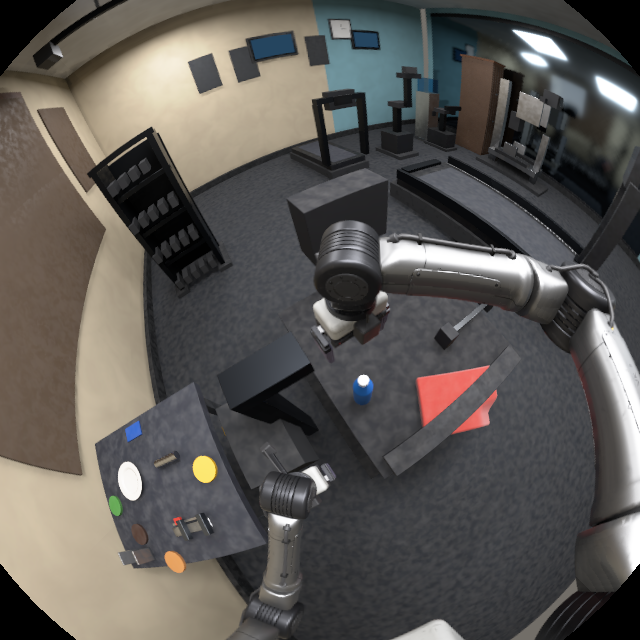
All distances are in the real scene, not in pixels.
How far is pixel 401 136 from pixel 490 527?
4.38 metres

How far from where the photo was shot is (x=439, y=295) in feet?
0.81

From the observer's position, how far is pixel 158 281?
7.624ft

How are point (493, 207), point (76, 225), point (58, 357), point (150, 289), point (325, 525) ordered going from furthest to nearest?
point (150, 289) > point (493, 207) > point (76, 225) > point (325, 525) > point (58, 357)

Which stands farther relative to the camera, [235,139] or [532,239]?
[235,139]

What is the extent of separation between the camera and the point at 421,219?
85.01 inches

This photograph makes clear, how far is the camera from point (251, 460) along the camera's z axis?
0.69m

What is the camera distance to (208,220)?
2.77 m

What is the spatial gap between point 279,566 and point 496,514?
4.962 ft

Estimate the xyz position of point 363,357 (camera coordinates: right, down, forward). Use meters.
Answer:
(0.176, 0.152, 0.964)

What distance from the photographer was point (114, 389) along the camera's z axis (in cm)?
110.2

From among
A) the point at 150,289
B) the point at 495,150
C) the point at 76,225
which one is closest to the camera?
the point at 76,225

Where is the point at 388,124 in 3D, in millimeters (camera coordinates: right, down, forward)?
(1478, -4218, 3887)

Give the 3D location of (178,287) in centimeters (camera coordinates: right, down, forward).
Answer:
(-136.1, -31.3, 204.4)

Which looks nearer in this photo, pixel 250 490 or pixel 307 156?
pixel 250 490

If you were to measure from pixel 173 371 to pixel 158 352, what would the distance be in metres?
0.30

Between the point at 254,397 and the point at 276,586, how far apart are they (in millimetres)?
415

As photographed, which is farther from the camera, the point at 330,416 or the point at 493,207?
the point at 493,207

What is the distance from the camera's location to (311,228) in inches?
30.70

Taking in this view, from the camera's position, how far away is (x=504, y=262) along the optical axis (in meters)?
0.21

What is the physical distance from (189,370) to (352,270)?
185.9 cm

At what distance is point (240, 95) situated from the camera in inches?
95.13

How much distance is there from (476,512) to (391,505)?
558 mm
